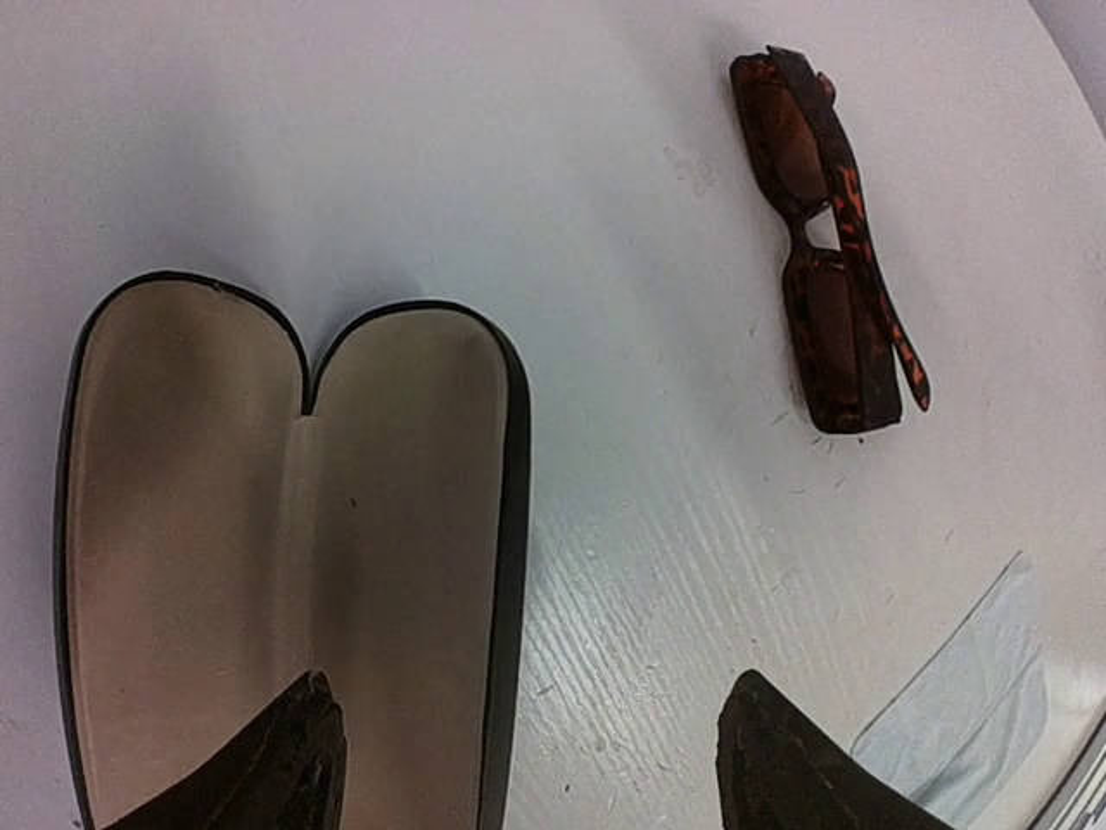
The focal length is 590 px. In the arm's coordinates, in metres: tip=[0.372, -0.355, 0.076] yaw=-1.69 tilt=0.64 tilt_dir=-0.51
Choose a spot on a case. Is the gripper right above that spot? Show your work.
Case: pixel (266, 523)
Where the gripper would land: (510, 682)
Offset right in the picture ≈ -0.054 m
Offset up in the picture ≈ 0.029 m
Picture right, in the arm's axes = (cos(yaw), sin(yaw)) = (cos(-1.69), sin(-1.69)) = (-0.119, -0.993)
Picture up, in the arm's axes = (-sin(yaw), cos(yaw)) = (0.993, -0.119)
Move = offset right × picture right + offset up × picture up = -0.054 × (-0.119, -0.993) + 0.029 × (0.993, -0.119) = (0.035, 0.050) m
Target = tip + move = (0.372, -0.355) + (0.035, 0.050) = (0.407, -0.305) m
Distance to move = √(0.035² + 0.050²) = 0.061 m
Lined up (within 0.02 m)? 0.061 ≥ 0.02, so no
